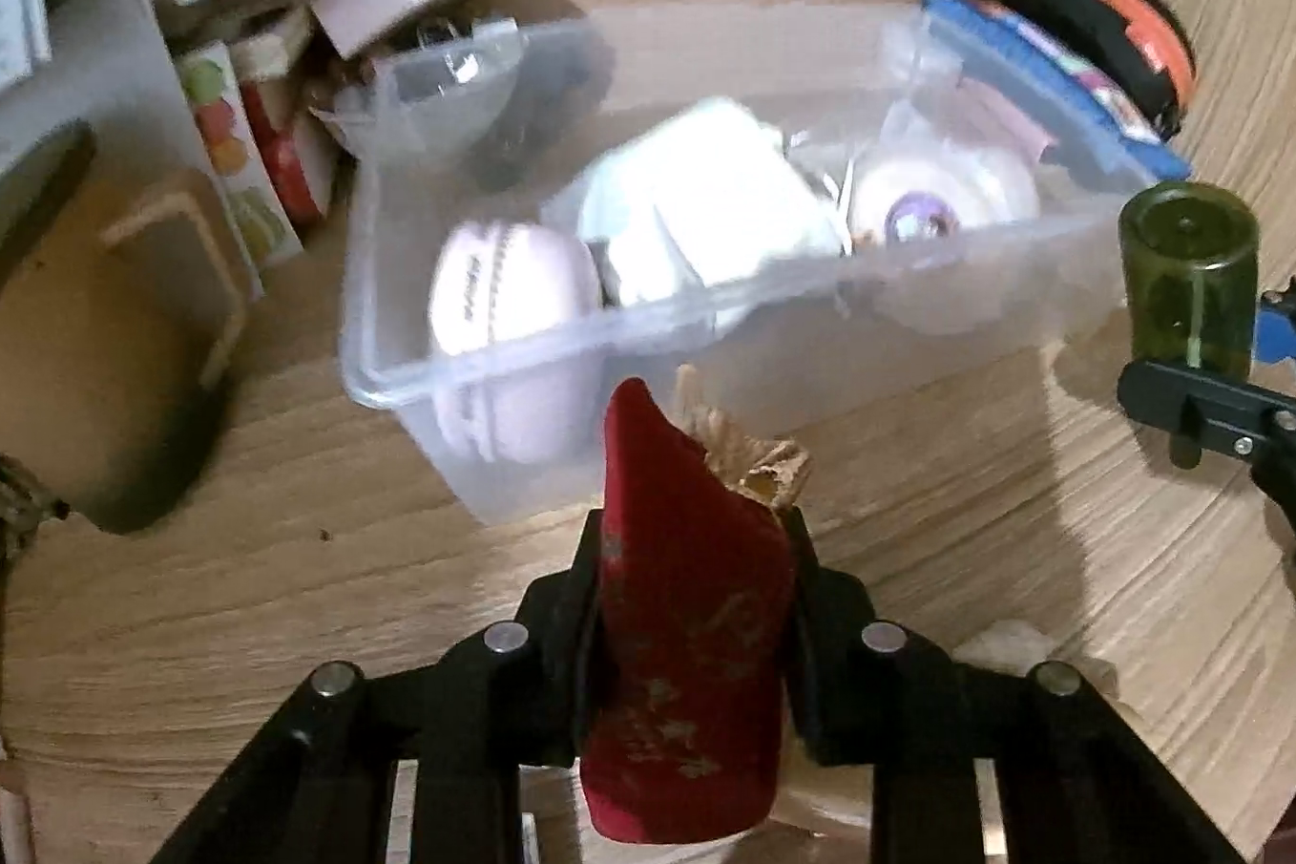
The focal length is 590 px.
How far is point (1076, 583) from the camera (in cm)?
14.9
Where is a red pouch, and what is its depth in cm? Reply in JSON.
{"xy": [690, 650], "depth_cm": 8.3}
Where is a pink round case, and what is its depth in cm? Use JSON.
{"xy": [506, 297], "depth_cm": 11.8}
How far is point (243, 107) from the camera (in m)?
0.150
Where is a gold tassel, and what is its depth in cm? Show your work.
Position in the image: (745, 452)
Edges: (674, 401), (800, 491)
Apparent size = sqrt((800 - 674)^2 + (491 - 401)^2) = 155 px
Real size: about 3.2 cm
Distance from the camera = focal length * real size / apparent size = 590 * 3.2 / 155 = 12.2 cm
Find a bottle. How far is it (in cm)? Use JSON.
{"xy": [1190, 283], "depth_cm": 9.5}
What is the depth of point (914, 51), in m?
0.247
